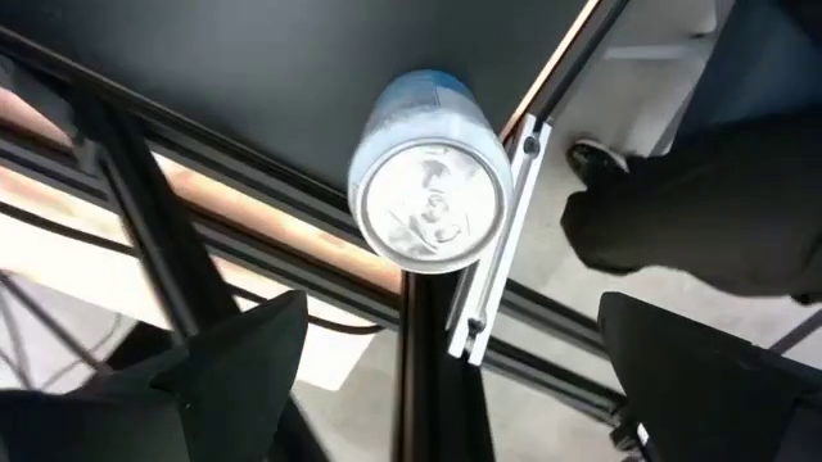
> How far left/right, up/down and in/out from the fingertips is the can at (429, 171) (m)?
0.006 left, then 0.029 up, then 0.035 forward
